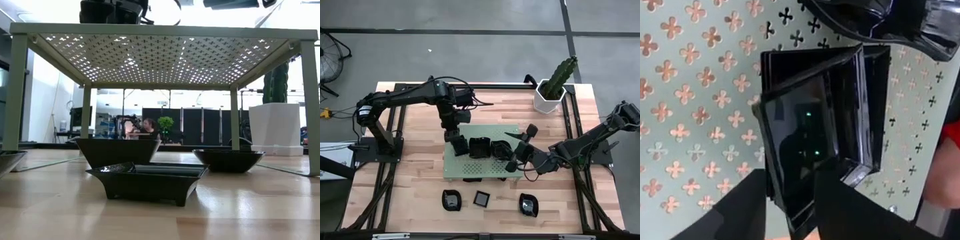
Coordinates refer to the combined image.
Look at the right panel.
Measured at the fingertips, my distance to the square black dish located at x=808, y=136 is 3.2 cm.
